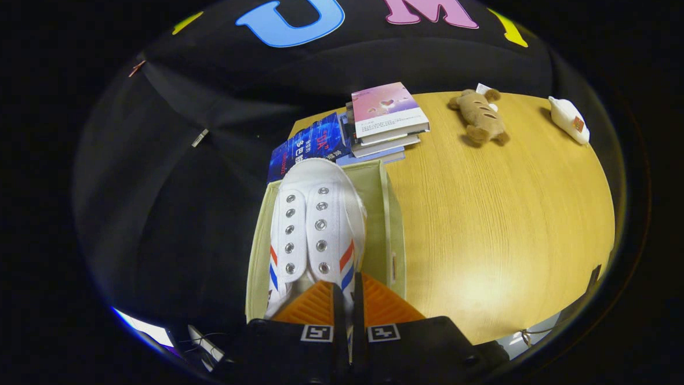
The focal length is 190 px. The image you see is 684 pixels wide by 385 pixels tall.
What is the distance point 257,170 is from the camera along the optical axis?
3.182 ft

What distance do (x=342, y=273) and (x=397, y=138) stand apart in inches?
14.16

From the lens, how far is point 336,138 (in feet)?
1.459

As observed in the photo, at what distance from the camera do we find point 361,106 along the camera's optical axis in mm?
455

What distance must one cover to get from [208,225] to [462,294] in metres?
0.912

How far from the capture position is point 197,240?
0.615 metres

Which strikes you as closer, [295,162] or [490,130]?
[490,130]

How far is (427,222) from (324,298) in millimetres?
290

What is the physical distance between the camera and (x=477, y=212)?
296mm

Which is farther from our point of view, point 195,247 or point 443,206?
point 195,247

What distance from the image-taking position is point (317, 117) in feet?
2.382

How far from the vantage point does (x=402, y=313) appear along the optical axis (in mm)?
79

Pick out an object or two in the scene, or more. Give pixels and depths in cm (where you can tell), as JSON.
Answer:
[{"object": "wooden table", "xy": [497, 215], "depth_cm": 27.3}, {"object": "white shoe", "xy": [313, 227], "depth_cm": 14.1}, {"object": "open storage box", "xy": [394, 227]}, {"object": "books", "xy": [380, 123], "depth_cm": 38.6}]

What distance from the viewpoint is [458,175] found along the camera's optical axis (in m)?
0.356

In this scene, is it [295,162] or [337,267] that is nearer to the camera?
[337,267]

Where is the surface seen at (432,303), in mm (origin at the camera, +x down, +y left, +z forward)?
(215, -153, 243)

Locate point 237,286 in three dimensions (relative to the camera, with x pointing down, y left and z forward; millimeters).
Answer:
(488, 489, 683)

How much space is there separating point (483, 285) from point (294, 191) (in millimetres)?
340
